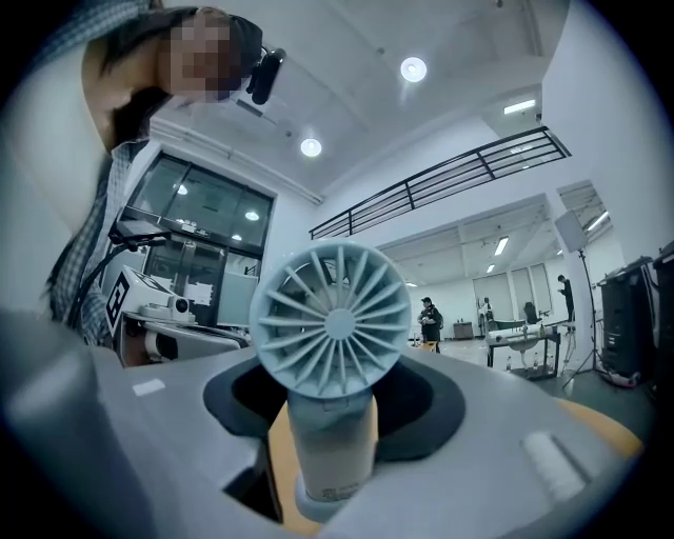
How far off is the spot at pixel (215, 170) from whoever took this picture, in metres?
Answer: Roughly 2.841 metres from the viewpoint.
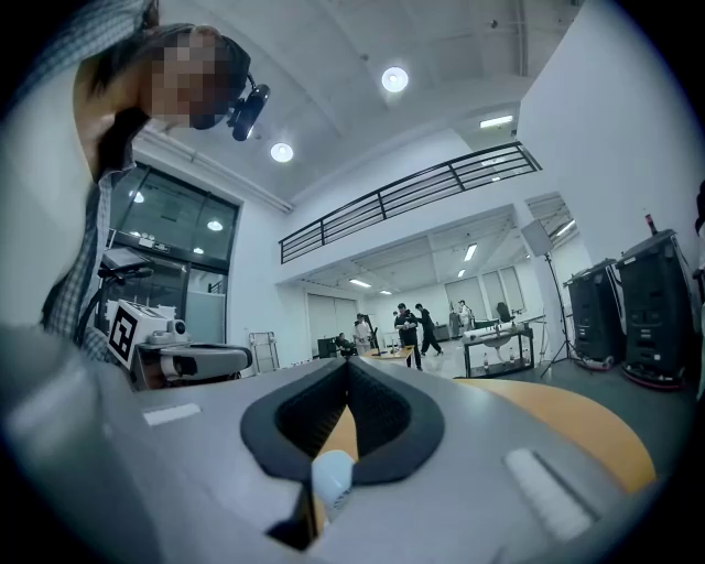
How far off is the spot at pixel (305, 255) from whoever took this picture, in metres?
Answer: Roughly 3.444 metres from the viewpoint.
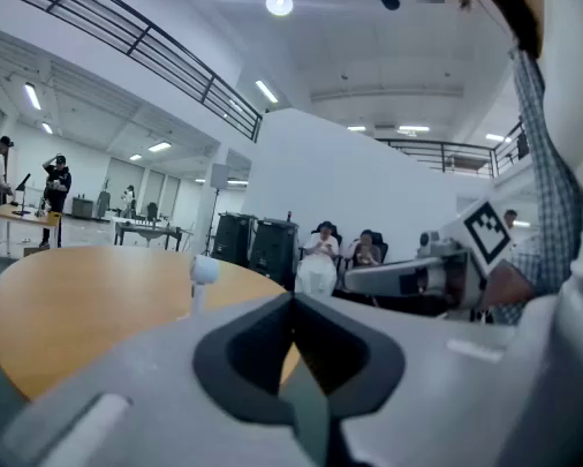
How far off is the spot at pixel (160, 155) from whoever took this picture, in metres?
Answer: Roughly 3.615 metres from the viewpoint.
